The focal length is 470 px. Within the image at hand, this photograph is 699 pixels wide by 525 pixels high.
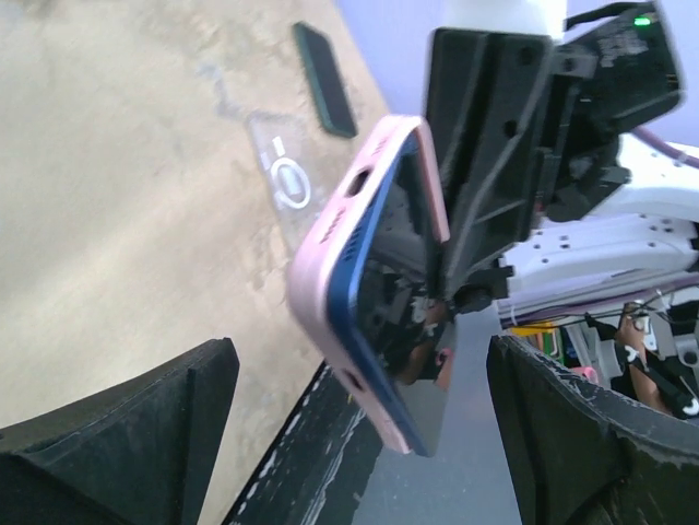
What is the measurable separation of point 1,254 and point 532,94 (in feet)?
0.97

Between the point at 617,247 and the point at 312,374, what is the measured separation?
340mm

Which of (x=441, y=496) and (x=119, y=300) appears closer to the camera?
(x=119, y=300)

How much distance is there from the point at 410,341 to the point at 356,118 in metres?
0.55

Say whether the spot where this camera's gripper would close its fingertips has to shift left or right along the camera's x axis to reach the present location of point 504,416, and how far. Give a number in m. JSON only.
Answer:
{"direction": "right", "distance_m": 0.040}

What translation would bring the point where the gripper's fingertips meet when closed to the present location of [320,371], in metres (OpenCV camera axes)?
(-0.033, 0.081, 0.320)

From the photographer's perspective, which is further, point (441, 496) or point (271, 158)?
point (441, 496)

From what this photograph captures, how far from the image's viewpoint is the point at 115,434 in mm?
85

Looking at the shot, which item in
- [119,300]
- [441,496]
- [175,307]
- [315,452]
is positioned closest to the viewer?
[119,300]

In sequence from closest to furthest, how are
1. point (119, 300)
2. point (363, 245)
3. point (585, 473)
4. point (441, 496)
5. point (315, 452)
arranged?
1. point (585, 473)
2. point (363, 245)
3. point (119, 300)
4. point (315, 452)
5. point (441, 496)

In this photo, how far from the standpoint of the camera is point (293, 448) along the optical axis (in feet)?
1.32

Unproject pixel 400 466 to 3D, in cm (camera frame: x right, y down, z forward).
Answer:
(5.7, 22.5, 51.2)

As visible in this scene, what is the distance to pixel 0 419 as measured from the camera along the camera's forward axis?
25.7cm

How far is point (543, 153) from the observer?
0.744 feet

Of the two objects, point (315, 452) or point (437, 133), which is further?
point (315, 452)

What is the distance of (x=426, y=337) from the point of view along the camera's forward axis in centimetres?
18.6

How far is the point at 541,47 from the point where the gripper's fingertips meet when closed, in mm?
156

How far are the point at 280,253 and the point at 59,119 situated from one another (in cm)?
20.5

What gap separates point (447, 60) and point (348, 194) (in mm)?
126

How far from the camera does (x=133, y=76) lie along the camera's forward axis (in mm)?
384

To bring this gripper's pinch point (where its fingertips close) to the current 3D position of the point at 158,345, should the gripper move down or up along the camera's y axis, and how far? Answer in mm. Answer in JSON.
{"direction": "down", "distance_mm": 31}

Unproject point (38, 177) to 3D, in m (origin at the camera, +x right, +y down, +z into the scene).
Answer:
(-0.192, -0.052, 0.306)

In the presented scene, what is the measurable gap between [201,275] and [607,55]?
32.2cm

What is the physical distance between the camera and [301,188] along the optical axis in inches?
20.46

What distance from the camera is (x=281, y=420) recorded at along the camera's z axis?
407 millimetres

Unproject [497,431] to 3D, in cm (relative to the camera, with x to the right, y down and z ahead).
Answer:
(24.1, 27.5, 74.2)

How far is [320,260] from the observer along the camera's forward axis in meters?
0.12
